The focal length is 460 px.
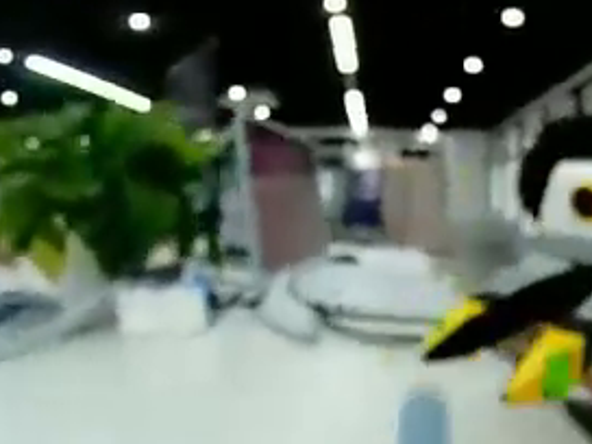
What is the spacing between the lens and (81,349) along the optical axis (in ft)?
1.39

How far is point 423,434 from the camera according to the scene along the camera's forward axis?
180mm

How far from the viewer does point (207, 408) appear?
0.30 m

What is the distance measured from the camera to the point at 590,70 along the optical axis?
159.89 inches

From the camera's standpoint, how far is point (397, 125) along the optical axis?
21.892 ft

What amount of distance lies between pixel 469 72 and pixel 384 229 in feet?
8.40

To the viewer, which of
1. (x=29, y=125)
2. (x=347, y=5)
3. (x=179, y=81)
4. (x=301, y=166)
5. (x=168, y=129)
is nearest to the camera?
(x=29, y=125)

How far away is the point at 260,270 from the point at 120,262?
7.19 inches

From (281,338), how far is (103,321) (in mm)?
212

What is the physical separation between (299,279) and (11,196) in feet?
1.45

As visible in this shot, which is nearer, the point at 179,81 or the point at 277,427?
the point at 277,427

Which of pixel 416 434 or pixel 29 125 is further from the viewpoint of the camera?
pixel 29 125

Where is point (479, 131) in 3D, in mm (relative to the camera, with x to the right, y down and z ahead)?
(2617, -1369, 6336)

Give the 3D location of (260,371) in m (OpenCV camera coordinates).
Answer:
(-0.033, 0.123, 0.378)

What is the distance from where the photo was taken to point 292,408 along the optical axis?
300mm

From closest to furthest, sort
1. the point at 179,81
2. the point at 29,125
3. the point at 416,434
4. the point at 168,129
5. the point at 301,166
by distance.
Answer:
1. the point at 416,434
2. the point at 29,125
3. the point at 168,129
4. the point at 301,166
5. the point at 179,81

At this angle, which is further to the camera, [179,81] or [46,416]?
[179,81]

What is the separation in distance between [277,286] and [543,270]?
1.038 ft

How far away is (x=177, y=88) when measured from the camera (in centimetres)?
193.9

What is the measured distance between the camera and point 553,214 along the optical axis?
0.28 meters

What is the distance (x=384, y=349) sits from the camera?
1.416 feet

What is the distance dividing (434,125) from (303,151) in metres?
6.08

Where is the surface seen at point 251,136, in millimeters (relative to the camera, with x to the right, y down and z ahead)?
(-63, -116, 625)
